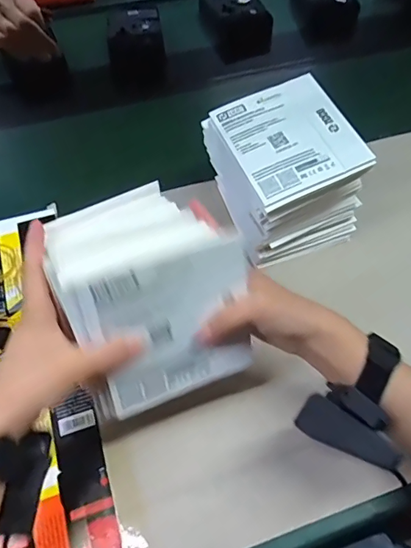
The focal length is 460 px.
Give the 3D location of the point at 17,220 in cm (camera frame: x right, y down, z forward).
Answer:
(-21.2, -6.0, 52.7)

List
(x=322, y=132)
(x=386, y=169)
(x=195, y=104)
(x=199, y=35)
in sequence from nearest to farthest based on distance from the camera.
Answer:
(x=322, y=132), (x=386, y=169), (x=195, y=104), (x=199, y=35)

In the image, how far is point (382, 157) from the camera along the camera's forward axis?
21.44 inches

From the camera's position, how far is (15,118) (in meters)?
0.66

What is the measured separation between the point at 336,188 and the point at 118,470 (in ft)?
1.04

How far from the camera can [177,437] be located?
414mm

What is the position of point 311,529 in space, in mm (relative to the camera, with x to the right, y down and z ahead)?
(85, 204, 370)

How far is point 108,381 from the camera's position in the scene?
0.32 meters

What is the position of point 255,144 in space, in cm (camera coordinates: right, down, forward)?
(4.7, -11.9, 42.5)

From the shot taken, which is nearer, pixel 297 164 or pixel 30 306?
pixel 30 306

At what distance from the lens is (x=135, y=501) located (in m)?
0.38

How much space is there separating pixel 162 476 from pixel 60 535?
89 millimetres

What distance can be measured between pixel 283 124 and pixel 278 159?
4.2 centimetres

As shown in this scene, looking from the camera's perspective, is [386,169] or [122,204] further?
[386,169]

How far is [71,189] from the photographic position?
672 mm

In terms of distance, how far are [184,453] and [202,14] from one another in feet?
2.26

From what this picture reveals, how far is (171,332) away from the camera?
12.87 inches

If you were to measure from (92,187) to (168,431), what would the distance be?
0.39 meters

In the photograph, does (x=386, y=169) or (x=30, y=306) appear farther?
(x=386, y=169)

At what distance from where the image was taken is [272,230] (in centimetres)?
44.7

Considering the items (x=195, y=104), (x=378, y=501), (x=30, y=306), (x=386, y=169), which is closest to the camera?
(x=30, y=306)

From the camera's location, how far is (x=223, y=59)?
2.474 ft

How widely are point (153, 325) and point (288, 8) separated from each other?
72.3cm
